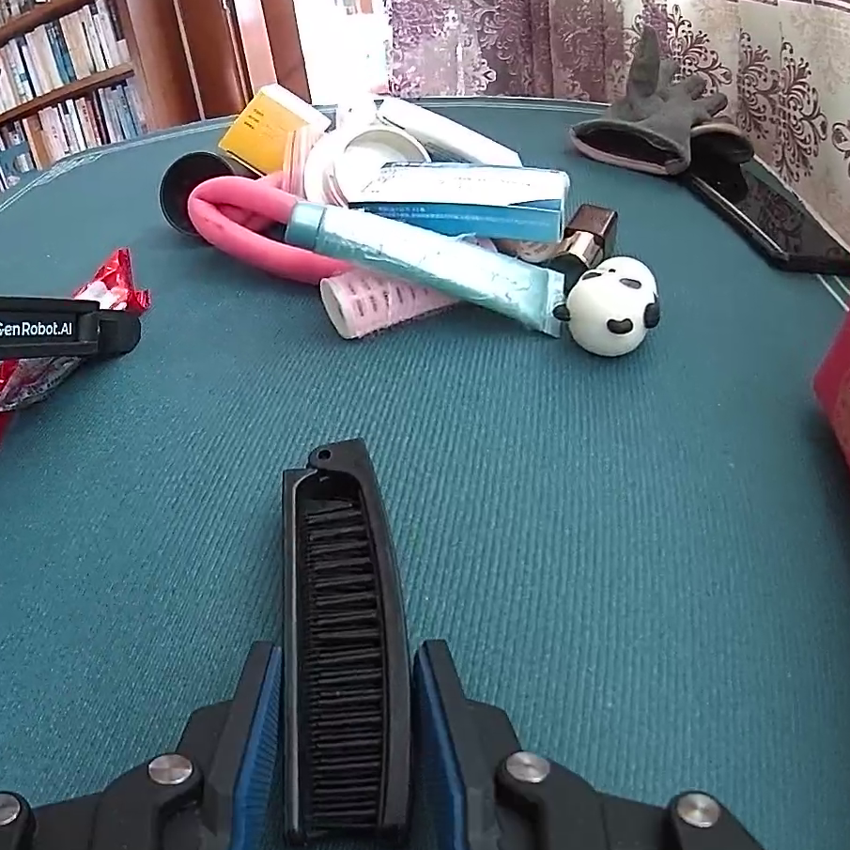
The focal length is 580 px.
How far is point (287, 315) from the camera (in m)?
0.232
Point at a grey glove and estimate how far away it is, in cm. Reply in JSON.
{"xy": [656, 118], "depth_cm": 29.3}
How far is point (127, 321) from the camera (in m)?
0.227
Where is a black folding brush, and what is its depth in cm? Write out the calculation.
Location: (347, 631)
Endpoints: (282, 642), (407, 640)
Span in the image = sqrt((407 - 282)^2 + (642 - 640)^2) = 125 px
True span: about 2.7 cm
Depth = focal length * true span / span in the image = 580 * 2.7 / 125 = 12.5 cm
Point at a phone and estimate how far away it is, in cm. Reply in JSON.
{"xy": [776, 224], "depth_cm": 23.5}
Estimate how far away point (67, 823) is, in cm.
7.0
